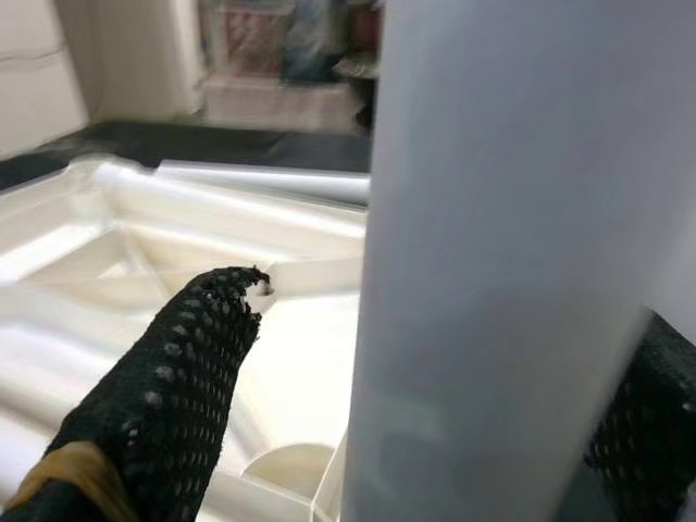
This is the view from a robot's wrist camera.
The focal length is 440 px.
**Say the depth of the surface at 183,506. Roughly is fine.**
Close to 60 millimetres.

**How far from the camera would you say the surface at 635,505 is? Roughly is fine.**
It's about 65 millimetres away.

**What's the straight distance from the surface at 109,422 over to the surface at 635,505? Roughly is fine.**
Just about 75 millimetres.

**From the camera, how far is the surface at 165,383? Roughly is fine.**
It's roughly 61 millimetres from the lens.

